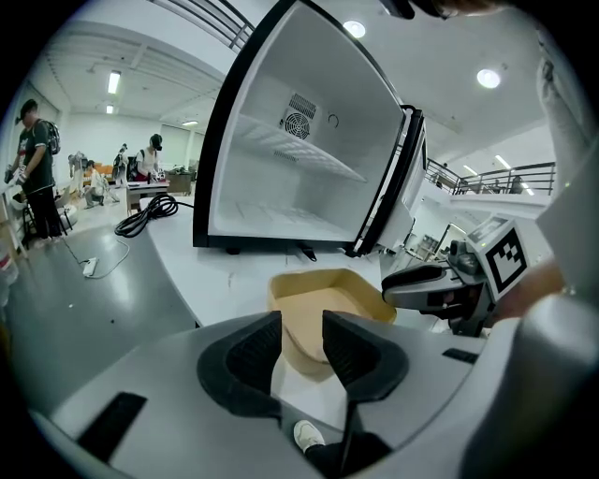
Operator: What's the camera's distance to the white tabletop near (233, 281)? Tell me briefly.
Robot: Approximately 18.8 centimeters.
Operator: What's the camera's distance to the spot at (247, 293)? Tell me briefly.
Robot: Approximately 17.9 centimeters.
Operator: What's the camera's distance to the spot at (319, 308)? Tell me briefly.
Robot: Approximately 15.8 centimeters.
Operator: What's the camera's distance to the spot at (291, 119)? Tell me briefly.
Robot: Approximately 32.0 centimeters.
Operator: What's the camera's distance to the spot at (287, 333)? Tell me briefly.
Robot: Approximately 10.2 centimeters.
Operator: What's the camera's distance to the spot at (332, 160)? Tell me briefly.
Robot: Approximately 27.7 centimeters.
